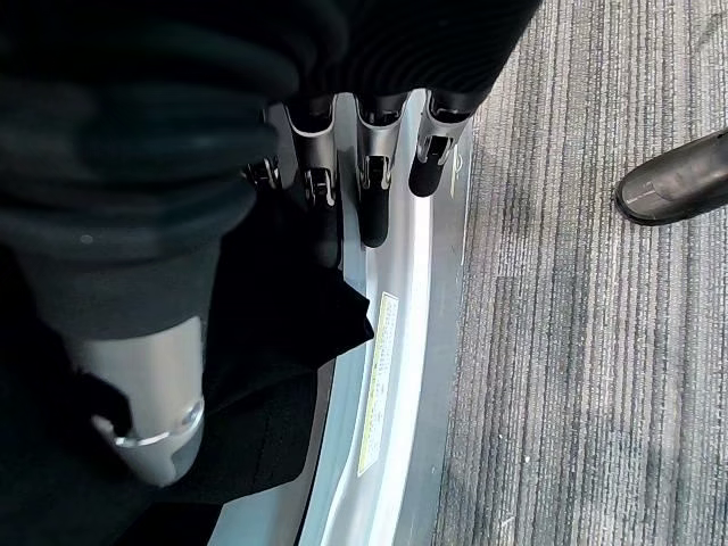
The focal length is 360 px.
Say the depth of the spot at (198, 336). Somewhere near 7.4 cm.
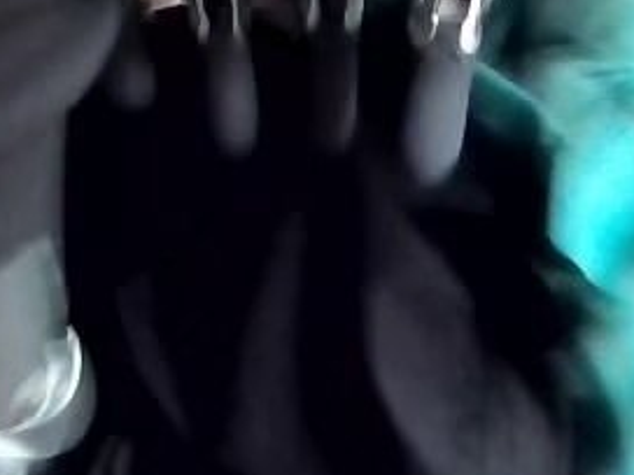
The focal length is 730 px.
Say the depth of the spot at (145, 378). Somewhere near 7.1 cm.
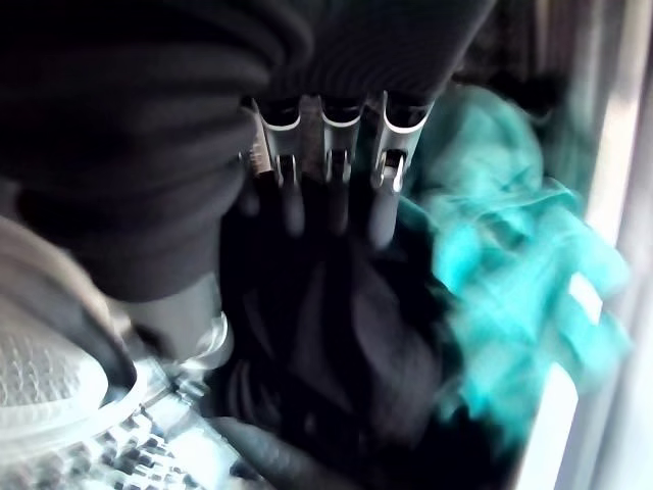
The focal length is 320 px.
Say the depth of the spot at (289, 113). Somewhere near 11.0 cm.
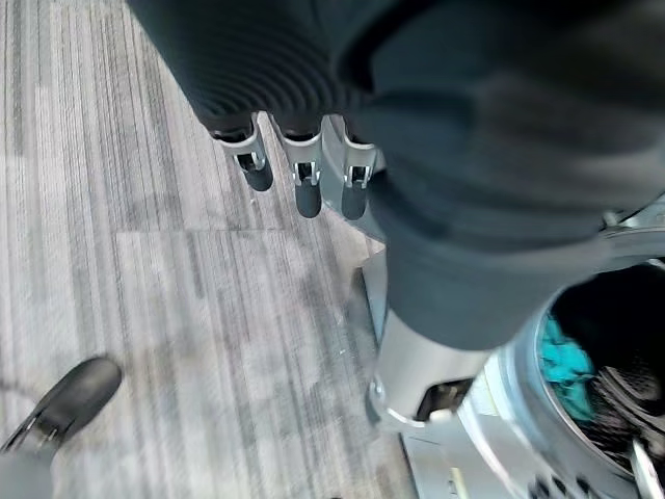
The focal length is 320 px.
Say the depth of the spot at (188, 233). Somewhere near 57.4 cm.
